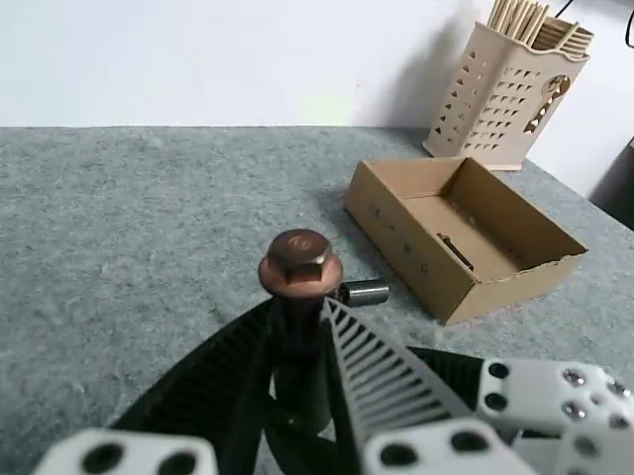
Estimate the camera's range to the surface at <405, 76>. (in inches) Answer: About 22.7 in
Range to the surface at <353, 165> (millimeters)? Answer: About 501 mm
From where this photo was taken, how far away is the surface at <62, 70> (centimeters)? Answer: About 37.5 cm
